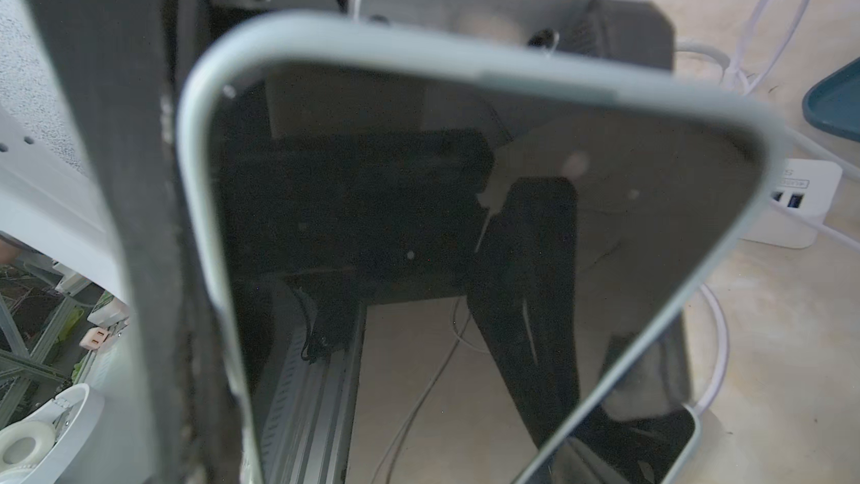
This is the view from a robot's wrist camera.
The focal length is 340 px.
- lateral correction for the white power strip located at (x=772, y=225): 26.2 centimeters to the right.
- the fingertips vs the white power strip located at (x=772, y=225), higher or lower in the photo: Lower.
